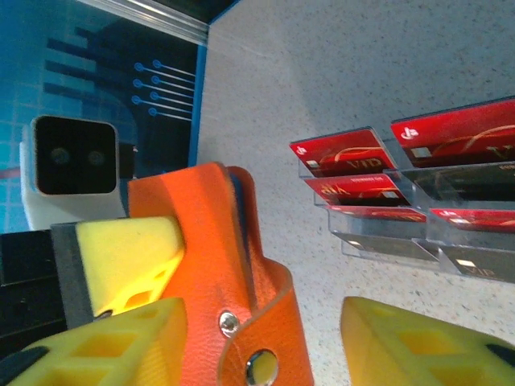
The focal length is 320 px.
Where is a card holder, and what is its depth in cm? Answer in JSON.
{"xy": [211, 265], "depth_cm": 10.1}
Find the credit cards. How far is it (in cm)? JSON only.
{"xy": [346, 153], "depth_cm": 25.0}
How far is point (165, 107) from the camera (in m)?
0.739
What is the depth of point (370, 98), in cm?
35.0
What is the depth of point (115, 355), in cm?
7.3
